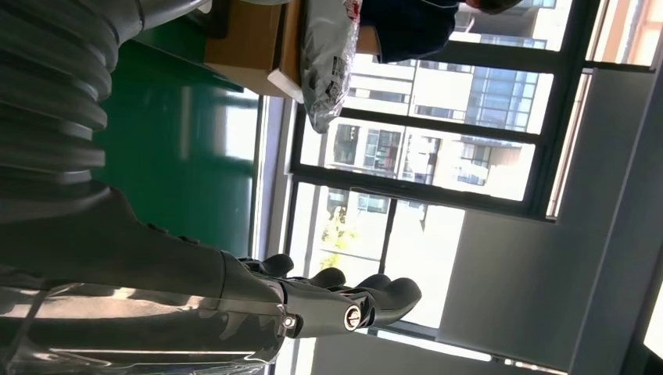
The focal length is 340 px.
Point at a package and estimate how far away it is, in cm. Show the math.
Pixel: (332, 15)
Endpoints: (301, 62), (350, 67)
Span in pixels = sqrt((350 - 301)**2 + (67 - 62)**2) = 49 px
True span ~ 8.2 cm
Depth = focal length * true span / span in pixels = 340 * 8.2 / 49 = 56.9 cm
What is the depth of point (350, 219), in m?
2.65
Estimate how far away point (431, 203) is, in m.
2.45
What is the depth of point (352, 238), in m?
2.67
